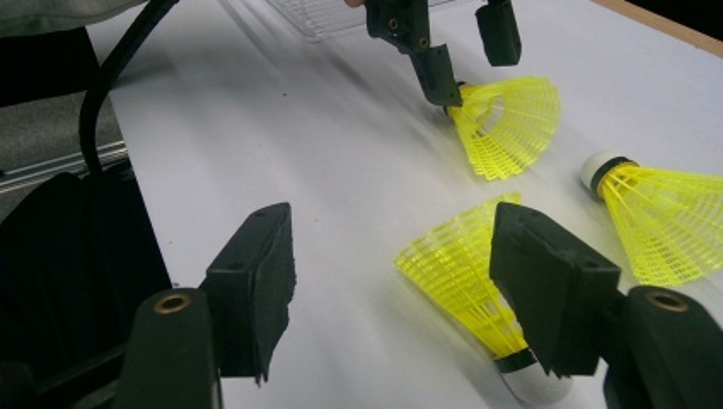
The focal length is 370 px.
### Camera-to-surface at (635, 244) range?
About 190 mm.

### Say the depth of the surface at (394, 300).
About 182 mm.

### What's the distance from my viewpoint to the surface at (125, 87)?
About 281 mm.

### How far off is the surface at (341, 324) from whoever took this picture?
About 173 mm.

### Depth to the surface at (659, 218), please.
About 191 mm.

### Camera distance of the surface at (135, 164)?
About 231 mm.

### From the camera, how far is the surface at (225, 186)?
About 223 mm.

